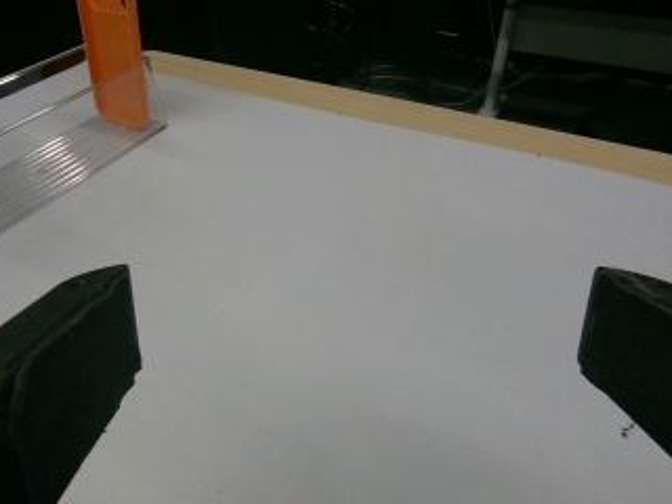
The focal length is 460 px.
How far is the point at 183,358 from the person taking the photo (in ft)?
0.90

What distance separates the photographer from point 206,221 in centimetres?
36.3

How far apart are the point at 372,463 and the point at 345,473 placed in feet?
0.05

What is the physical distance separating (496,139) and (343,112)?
6.77 inches

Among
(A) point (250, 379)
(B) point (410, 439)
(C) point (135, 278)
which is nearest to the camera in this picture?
(B) point (410, 439)

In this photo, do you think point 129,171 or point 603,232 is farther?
point 129,171

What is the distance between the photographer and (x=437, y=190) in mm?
383

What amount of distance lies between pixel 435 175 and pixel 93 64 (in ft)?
1.19

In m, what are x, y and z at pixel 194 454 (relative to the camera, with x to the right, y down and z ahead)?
(-0.073, 0.104, 0.231)

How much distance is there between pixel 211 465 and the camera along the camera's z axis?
22.7cm

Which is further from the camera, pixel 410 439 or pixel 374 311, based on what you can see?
pixel 374 311

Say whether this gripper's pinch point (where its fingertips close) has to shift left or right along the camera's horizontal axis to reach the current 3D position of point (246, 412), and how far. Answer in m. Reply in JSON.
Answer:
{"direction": "left", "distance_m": 0.053}

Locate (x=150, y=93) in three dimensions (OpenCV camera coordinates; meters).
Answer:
(-0.189, -0.161, 0.454)

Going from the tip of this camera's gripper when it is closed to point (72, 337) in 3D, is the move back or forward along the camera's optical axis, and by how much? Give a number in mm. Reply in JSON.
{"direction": "back", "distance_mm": 47}

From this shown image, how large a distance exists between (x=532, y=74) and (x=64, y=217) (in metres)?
1.84

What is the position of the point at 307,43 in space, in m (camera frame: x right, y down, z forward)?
(-0.106, -0.774, 1.680)

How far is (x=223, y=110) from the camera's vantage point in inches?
19.68

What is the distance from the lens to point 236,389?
0.26 metres

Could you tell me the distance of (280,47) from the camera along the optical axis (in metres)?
1.63

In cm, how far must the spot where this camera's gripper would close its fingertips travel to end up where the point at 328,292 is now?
19.6

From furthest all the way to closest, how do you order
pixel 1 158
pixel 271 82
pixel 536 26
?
pixel 536 26
pixel 271 82
pixel 1 158

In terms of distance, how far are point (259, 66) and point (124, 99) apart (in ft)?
4.38

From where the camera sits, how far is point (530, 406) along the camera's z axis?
247mm

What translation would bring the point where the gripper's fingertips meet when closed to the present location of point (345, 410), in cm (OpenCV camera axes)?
(0.1, 7.9, 13.5)

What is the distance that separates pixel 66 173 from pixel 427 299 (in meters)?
0.35

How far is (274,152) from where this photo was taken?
1.422ft

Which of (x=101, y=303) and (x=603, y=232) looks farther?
(x=603, y=232)
